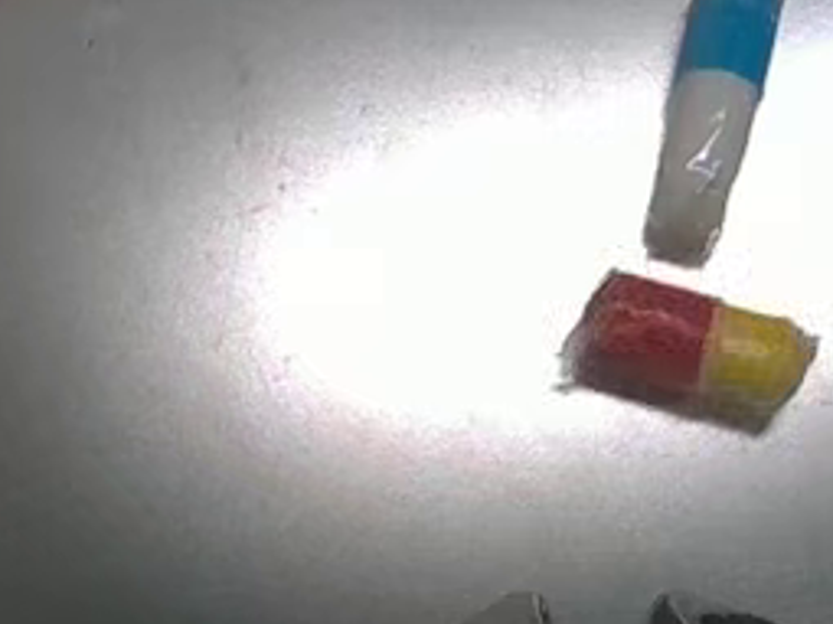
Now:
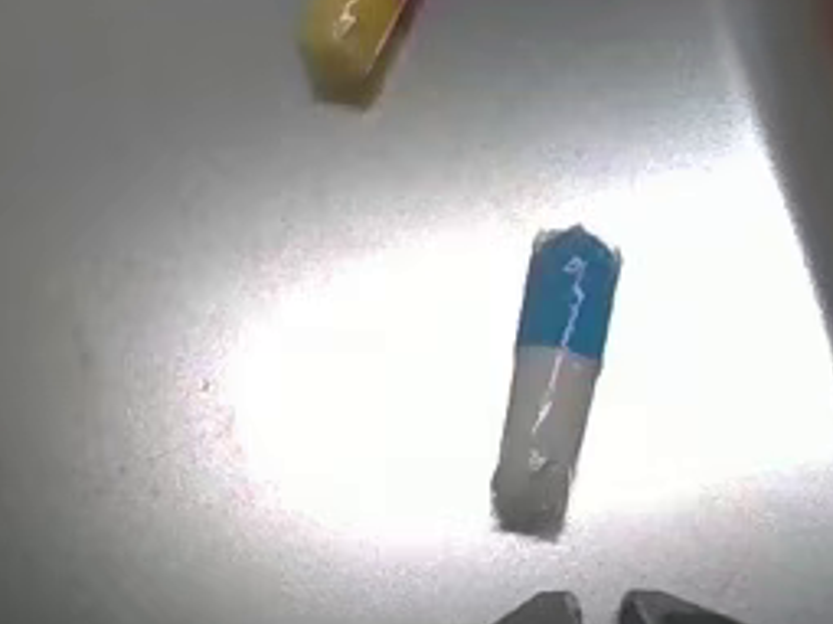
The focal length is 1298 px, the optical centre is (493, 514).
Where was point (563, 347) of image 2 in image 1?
[728, 71]
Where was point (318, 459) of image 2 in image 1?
[479, 187]
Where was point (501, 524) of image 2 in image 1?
[660, 257]
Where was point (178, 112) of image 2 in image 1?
out of view
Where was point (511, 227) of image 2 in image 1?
out of view
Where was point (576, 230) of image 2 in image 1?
out of view
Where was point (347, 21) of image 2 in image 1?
out of view
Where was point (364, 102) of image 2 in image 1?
out of view
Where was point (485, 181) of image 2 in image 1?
out of view
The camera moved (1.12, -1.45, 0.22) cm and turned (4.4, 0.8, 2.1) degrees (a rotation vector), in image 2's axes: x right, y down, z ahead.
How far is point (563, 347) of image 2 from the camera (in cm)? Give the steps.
Match in image 1: (728, 71)
Lens distortion: small
With the camera's turn undone = (728, 71) rotated by (-4.4, -0.8, -2.1) degrees = (690, 173)
Disparity in y = 173 − 347 = -174 px
Pixels from centre = 173 − 514 = -341 px
Depth = (focal length × move down − pixels from centre × move ahead) ÷ disparity = (1298 × (-1.45) − (-341) × 0.22) ÷ (-174) = (-1882.1 − (-75.02)) ÷ (-174) = -1807.08 ÷ (-174) = 10.4 cm
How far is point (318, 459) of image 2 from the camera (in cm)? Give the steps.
Match in image 1: (479, 187)
Lens distortion: small
With the camera's turn undone = (479, 187) rotated by (-4.4, -0.8, -2.1) degrees = (451, 292)
Disparity in y = 292 − 459 = -167 px
Pixels from centre = 292 − 514 = -222 px
Depth = (focal length × move down − pixels from centre × move ahead) ÷ disparity = (1298 × (-1.45) − (-222) × 0.22) ÷ (-167) = (-1882.1 − (-48.84)) ÷ (-167) = -1833.26 ÷ (-167) = 11.0 cm
